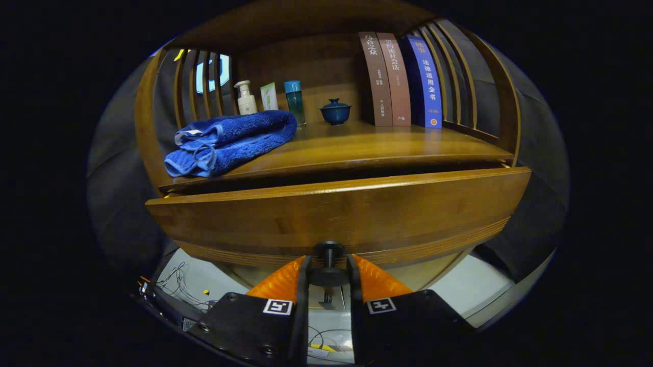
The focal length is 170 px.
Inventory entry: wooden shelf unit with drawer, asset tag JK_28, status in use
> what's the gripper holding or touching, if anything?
The dark drawer knob
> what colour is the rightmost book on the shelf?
The rightmost book is blue.
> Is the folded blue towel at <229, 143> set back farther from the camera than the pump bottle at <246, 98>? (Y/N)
N
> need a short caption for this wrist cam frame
Gripper at a wooden shelf drawer
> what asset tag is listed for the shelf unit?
The shelf unit's asset tag is JK_28.
